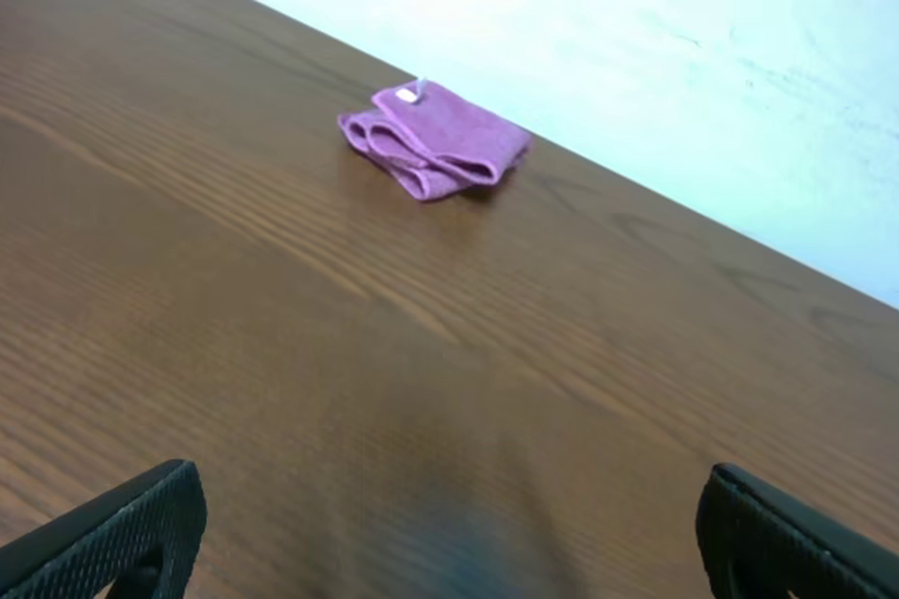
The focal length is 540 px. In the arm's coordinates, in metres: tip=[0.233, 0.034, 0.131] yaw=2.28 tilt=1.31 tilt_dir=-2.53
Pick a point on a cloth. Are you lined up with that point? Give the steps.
Cloth: pixel (445, 143)
Spot straight below the gripper: below the image
Offset right in the image ≈ 0.035 m
Offset up in the image ≈ 0.354 m
Image right, in the arm's axes = (cos(yaw), sin(yaw)) = (cos(2.28), sin(2.28)) = (-0.651, 0.759)
Image up, in the arm's axes = (-sin(yaw), cos(yaw)) = (-0.759, -0.651)
Move = offset right * image right + offset up * image up = 0.035 * (-0.651, 0.759) + 0.354 * (-0.759, -0.651) = (-0.291, -0.204) m
Goal = tip + move = (0.233, 0.034) + (-0.291, -0.204) = (-0.058, -0.170) m
Length of the move = sqrt((-0.291)^2 + (-0.204)^2) = 0.355 m
Lined up (within 0.02 m)? 0.355 >= 0.02, so no
